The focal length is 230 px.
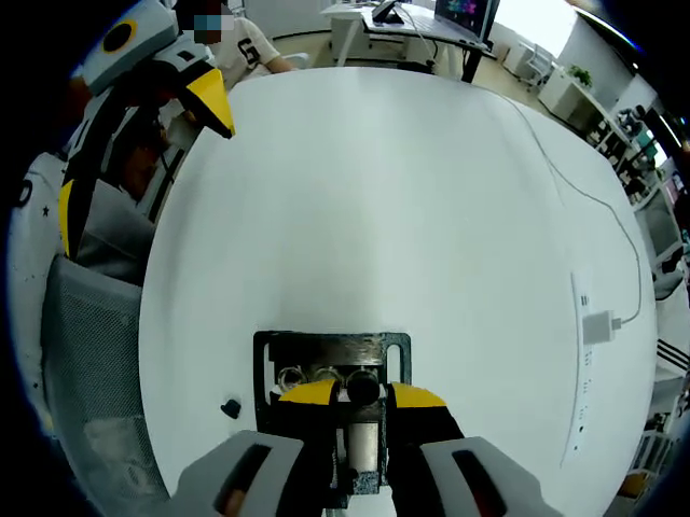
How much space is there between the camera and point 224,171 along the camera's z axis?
9.57 inches

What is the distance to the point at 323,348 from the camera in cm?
14.6

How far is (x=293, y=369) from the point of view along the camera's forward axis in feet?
0.44

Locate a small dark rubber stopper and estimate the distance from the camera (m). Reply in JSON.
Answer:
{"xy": [363, 383], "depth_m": 0.119}

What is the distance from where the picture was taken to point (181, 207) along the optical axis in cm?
22.8

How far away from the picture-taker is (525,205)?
0.788 ft

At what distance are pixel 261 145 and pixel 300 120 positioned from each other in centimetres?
7.0

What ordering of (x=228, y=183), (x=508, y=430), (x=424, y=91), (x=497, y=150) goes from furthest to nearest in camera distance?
(x=424, y=91) > (x=497, y=150) > (x=228, y=183) > (x=508, y=430)

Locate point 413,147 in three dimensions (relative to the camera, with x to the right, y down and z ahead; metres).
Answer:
(0.074, -0.163, 0.257)

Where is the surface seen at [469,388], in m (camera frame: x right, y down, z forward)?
(0.108, 0.110, 0.179)

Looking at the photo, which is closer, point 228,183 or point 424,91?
point 228,183

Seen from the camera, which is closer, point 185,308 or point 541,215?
point 185,308

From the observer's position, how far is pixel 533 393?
0.570 ft

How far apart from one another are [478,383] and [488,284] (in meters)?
0.10

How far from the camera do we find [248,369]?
0.591 feet

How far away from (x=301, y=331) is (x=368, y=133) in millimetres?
255

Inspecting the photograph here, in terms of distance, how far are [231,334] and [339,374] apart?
0.12 m

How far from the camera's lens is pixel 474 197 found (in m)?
0.24
